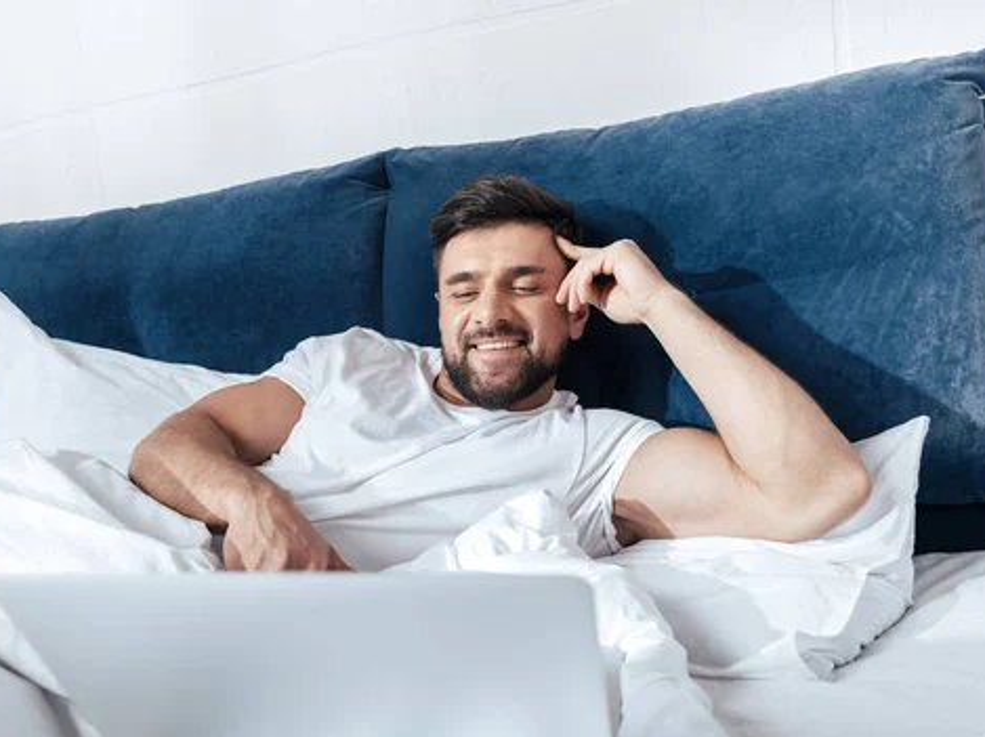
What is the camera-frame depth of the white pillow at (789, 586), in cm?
134.3
